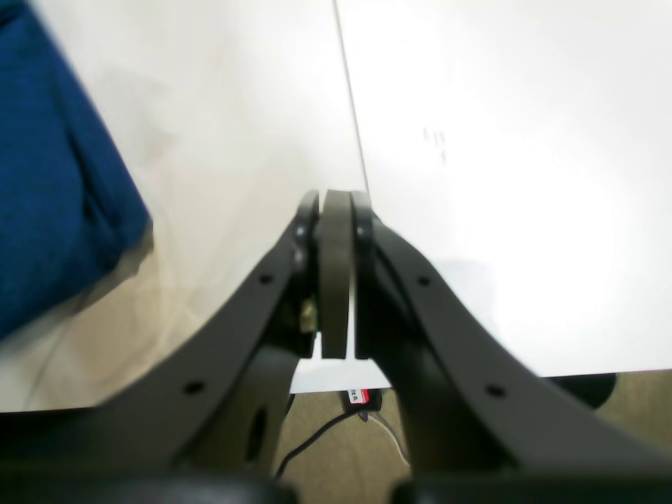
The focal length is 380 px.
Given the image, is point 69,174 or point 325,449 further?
point 325,449

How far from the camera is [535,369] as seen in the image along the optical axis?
187 mm

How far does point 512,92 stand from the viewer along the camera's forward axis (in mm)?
163

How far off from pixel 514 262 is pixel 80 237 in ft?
0.75

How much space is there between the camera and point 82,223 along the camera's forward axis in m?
0.21

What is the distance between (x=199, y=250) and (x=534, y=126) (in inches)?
6.83

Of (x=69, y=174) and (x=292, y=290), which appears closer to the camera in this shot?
(x=292, y=290)

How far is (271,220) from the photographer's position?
0.644 feet

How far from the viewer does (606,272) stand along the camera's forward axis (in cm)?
17.2

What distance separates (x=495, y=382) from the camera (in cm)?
5.8

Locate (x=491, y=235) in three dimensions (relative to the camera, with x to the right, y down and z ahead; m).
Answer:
(0.072, -0.008, 0.177)

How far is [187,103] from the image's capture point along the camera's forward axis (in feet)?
0.63

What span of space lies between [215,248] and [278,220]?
39 millimetres

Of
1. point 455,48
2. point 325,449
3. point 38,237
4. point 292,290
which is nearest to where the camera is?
point 292,290

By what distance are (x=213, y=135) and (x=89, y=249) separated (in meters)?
0.10

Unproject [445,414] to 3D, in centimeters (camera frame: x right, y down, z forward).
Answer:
(1.8, 2.7, 6.3)

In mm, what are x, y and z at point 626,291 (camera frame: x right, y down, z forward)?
(133, 18, 172)

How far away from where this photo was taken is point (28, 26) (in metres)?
0.20

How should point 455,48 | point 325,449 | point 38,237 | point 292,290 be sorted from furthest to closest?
point 325,449 → point 38,237 → point 455,48 → point 292,290

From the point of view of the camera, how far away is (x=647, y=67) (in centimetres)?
15.2

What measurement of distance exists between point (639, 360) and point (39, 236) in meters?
0.32

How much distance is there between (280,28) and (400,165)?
83 mm

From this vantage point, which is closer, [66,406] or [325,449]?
[66,406]
